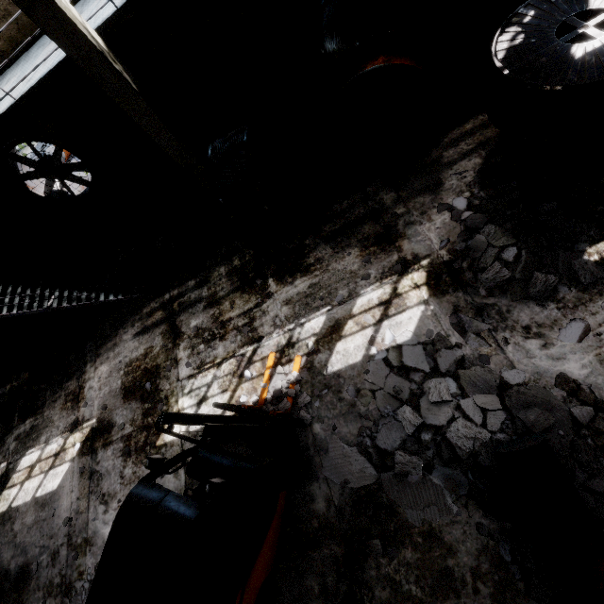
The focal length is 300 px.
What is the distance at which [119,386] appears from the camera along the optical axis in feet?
24.9

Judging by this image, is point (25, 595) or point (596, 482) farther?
point (25, 595)

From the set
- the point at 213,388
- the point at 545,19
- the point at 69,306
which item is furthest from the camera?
the point at 69,306

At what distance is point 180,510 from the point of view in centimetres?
337

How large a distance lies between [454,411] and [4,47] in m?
11.6

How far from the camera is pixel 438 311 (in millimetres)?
5141

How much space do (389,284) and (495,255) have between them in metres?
1.74

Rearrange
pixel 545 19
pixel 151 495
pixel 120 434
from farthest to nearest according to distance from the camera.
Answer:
1. pixel 120 434
2. pixel 545 19
3. pixel 151 495

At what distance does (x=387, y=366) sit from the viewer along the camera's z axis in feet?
16.9

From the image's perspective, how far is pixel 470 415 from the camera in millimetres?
4227

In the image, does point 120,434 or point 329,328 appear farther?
point 120,434

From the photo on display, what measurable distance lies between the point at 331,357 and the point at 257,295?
2313mm

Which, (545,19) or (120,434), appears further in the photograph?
(120,434)

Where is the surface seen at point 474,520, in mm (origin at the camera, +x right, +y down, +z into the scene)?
(2288, 2902, 4012)

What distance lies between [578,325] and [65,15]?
8.74 m

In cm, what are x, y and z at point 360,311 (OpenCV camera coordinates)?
(111, 19, 570)

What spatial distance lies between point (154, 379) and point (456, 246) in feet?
23.4

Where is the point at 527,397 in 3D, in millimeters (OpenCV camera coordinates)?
(3162, 1346, 4242)

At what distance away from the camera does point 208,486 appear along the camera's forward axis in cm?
348

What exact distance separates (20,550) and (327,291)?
928 cm

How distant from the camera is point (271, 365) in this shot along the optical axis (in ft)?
19.7

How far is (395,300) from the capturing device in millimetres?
5508

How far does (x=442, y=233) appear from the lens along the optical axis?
561 cm
